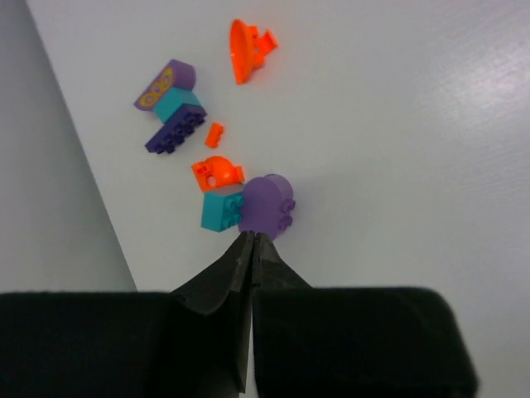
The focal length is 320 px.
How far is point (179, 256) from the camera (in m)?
0.372
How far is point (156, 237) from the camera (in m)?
0.382
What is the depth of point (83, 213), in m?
0.461
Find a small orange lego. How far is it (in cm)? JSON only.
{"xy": [216, 172], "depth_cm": 32.1}
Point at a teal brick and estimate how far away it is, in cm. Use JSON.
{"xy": [175, 97], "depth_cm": 30.4}
